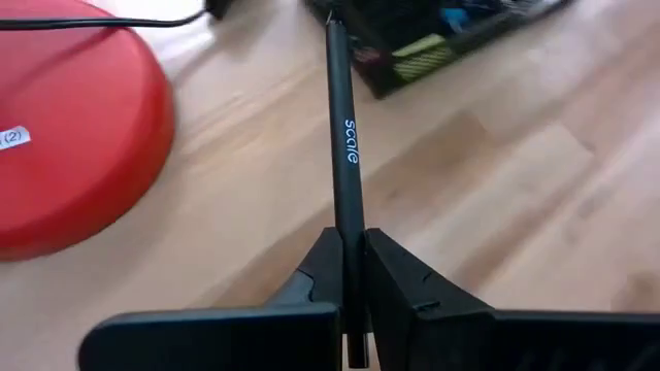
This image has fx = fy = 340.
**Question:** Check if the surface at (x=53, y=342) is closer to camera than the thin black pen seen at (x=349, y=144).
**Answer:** nope

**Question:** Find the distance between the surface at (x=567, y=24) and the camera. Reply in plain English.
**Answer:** About 26.2 cm.

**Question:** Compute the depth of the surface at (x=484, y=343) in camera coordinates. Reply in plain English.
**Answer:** I'd estimate 3.9 cm.

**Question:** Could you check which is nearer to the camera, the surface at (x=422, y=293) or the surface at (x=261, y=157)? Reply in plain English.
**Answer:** The nearer one is the surface at (x=422, y=293).

